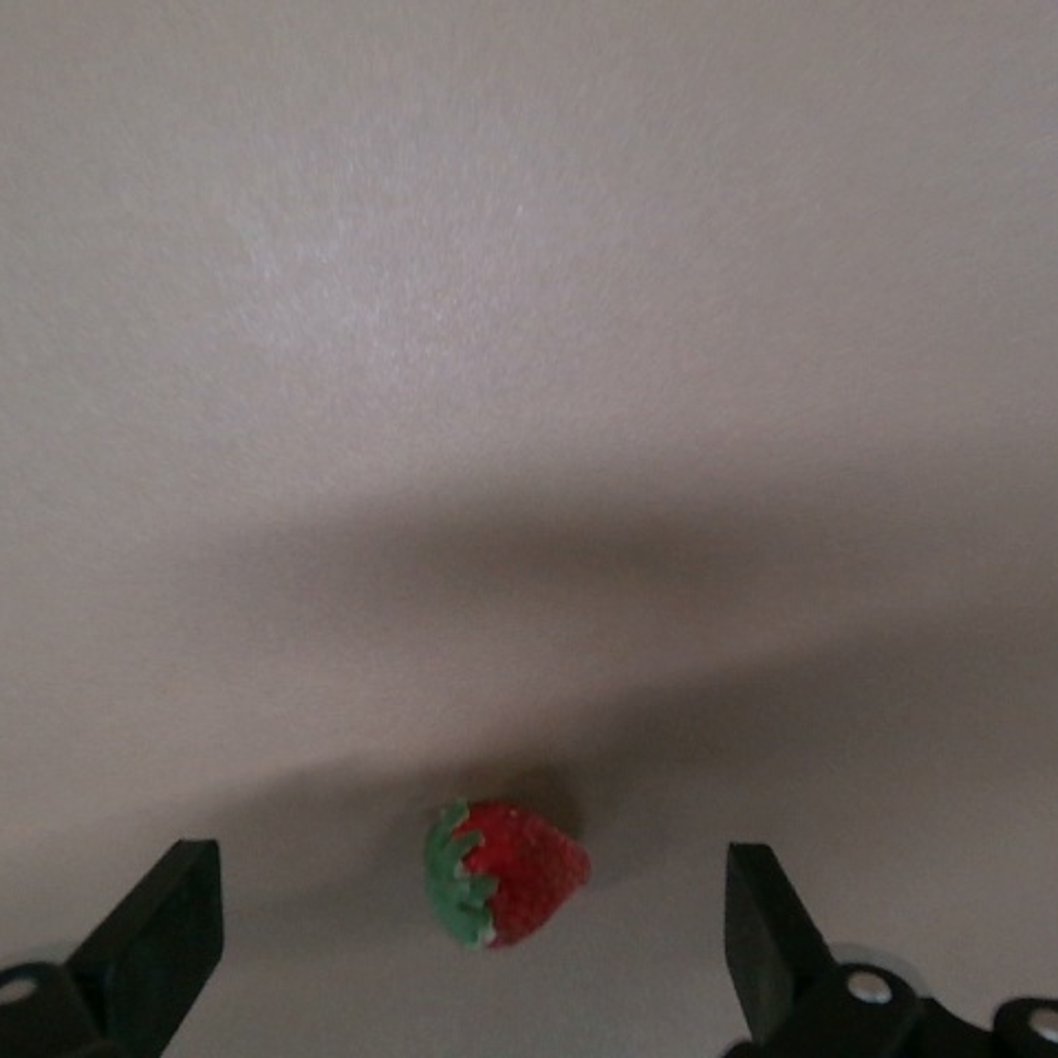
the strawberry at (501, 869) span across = 3.1 centimeters.
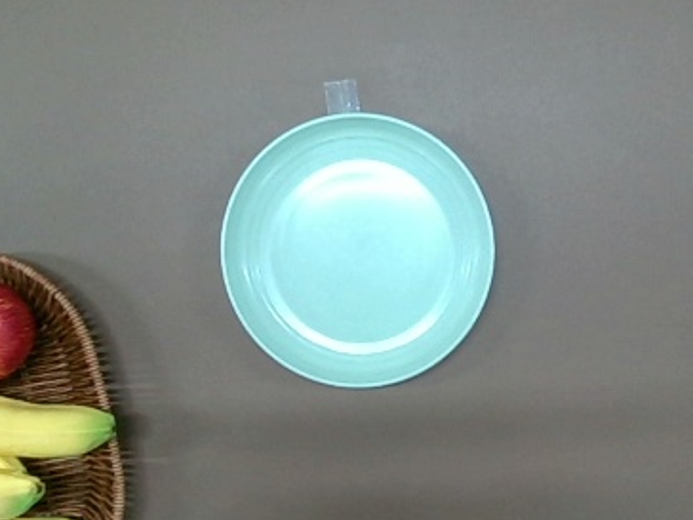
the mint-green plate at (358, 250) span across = 19.8 centimeters.
